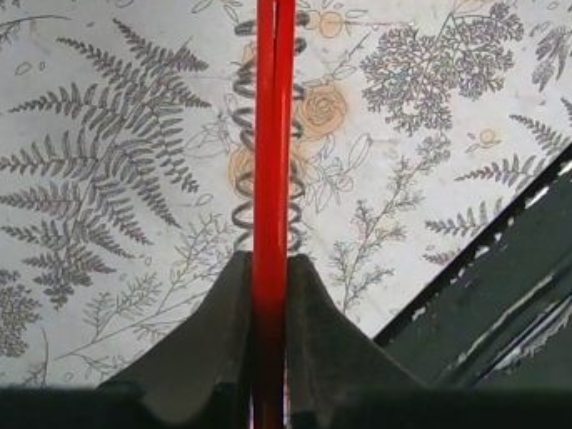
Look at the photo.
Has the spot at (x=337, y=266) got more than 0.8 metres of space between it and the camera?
no
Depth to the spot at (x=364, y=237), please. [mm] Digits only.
353
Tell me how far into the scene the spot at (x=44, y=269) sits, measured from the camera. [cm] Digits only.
34.4
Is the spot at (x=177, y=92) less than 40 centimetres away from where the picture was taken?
yes
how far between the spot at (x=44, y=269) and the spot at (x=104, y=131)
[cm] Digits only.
8.4
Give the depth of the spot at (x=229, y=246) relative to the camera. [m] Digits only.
0.348
